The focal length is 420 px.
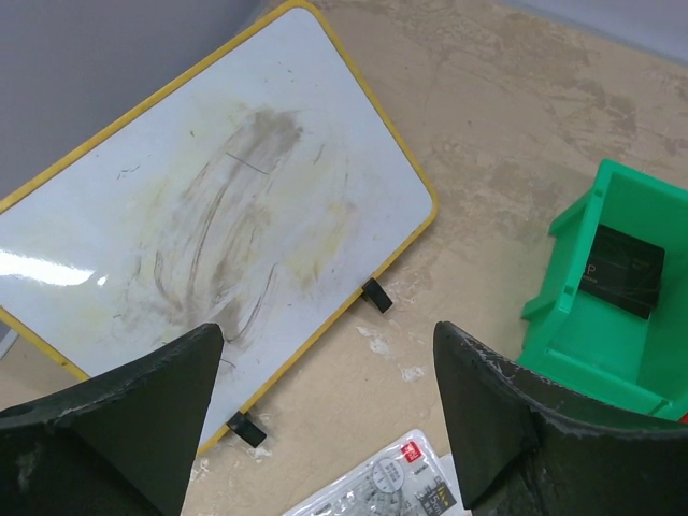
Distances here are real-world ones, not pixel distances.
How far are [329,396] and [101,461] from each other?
11.36 inches

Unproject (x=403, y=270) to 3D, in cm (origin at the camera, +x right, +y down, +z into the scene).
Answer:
(5.0, 0.8, 38.9)

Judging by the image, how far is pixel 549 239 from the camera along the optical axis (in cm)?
40.3

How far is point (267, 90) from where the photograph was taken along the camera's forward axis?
30.5 cm

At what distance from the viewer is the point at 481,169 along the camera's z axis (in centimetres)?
42.8

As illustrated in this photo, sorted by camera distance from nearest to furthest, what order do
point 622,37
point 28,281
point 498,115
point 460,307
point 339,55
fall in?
point 28,281 → point 339,55 → point 460,307 → point 498,115 → point 622,37

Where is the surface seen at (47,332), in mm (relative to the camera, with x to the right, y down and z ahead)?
(-190, 45, 260)

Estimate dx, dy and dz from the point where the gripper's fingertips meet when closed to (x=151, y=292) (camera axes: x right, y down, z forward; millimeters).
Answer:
(-127, -3, 136)

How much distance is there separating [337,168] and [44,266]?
0.21 metres

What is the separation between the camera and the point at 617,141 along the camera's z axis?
17.43 inches

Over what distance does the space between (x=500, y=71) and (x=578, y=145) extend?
12.2 centimetres

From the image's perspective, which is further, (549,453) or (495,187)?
(495,187)

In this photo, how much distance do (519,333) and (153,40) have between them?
1.482 feet

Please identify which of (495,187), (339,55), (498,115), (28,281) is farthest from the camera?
(498,115)

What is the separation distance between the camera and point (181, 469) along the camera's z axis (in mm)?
110

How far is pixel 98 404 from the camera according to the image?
7.6cm

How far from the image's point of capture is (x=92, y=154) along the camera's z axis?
0.26 meters

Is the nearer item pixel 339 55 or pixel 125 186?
pixel 125 186

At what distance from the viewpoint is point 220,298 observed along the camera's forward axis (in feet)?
1.00

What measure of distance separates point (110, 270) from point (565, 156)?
1.422 ft

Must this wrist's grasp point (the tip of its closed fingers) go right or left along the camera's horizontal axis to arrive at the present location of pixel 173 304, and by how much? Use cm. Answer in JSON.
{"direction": "left", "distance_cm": 11.5}

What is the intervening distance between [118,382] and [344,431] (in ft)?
0.92

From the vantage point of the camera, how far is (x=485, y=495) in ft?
0.31

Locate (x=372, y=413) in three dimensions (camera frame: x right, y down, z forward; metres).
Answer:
(0.019, 0.126, 0.346)

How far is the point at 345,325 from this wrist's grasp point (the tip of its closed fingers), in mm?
225

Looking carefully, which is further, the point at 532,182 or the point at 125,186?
the point at 532,182

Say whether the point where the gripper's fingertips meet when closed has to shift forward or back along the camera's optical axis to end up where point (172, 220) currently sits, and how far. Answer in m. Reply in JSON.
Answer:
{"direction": "forward", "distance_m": 0.138}
